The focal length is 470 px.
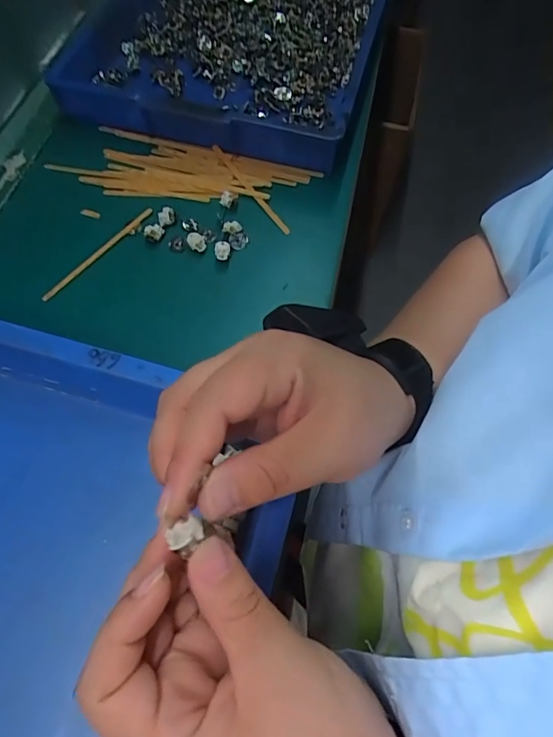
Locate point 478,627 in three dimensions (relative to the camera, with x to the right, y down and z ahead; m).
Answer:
(0.071, 0.091, 0.163)

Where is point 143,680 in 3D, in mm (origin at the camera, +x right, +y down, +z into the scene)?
(-44, 102, 152)

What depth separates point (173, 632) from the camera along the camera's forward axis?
17.9cm

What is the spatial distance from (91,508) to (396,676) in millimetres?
211

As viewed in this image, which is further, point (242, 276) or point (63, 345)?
point (242, 276)

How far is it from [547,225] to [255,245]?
223 mm

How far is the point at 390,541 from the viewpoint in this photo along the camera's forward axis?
21.0 centimetres

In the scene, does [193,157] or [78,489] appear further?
[193,157]

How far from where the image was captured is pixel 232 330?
400 mm

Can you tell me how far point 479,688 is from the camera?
0.152 metres

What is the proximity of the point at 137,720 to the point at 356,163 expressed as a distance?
1.518 ft

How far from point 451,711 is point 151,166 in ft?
1.506

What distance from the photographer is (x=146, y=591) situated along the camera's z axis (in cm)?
15.3

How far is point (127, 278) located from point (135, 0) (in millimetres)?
398

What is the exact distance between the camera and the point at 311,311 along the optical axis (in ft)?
0.873

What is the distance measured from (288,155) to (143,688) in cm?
41.6

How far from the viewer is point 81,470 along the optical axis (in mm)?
309

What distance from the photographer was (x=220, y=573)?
0.162m

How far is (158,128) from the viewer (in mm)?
443

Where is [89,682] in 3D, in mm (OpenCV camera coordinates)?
(-59, 98, 146)

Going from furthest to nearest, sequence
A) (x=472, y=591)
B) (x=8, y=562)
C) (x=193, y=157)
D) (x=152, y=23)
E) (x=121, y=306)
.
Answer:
(x=152, y=23)
(x=193, y=157)
(x=121, y=306)
(x=8, y=562)
(x=472, y=591)

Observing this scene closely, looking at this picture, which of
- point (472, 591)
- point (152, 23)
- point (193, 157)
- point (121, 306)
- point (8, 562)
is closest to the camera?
point (472, 591)

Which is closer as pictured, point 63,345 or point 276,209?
point 63,345
